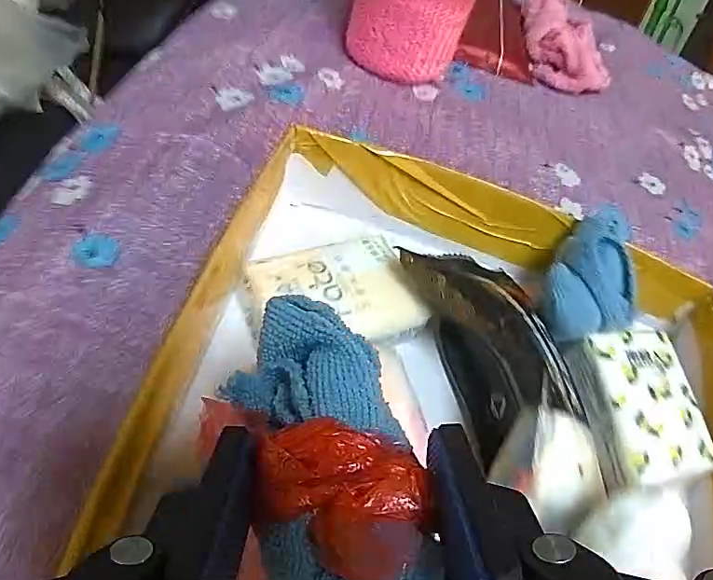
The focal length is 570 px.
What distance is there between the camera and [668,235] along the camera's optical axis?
347 mm

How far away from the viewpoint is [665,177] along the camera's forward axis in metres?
0.40

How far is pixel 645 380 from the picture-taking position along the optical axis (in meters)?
0.23

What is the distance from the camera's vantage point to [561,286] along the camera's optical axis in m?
0.23

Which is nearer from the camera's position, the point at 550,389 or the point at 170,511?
the point at 170,511

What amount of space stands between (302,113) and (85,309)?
0.18 m

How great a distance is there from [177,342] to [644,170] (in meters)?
0.36

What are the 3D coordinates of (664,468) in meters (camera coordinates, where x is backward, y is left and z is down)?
(-0.202, -0.123, 0.071)

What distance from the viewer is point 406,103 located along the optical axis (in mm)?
364

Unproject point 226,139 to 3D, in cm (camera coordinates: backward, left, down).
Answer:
(-29.7, 6.9, -8.0)

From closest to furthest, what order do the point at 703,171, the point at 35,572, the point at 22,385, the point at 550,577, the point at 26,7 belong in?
the point at 550,577, the point at 35,572, the point at 22,385, the point at 703,171, the point at 26,7

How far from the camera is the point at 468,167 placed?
0.34m

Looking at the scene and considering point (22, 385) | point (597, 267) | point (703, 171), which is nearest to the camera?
point (22, 385)

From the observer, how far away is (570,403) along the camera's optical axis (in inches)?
7.85

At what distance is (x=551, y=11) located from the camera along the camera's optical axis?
18.37 inches

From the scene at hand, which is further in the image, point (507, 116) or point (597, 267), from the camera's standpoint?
point (507, 116)

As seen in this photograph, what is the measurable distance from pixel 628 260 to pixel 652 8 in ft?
4.25

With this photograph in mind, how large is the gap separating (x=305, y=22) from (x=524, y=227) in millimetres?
250

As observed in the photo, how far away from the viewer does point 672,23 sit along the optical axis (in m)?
1.18

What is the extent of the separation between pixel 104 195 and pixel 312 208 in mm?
99

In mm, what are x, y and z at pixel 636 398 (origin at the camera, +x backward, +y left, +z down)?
(-221, -117, 45)

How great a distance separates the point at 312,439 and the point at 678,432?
18.5 centimetres
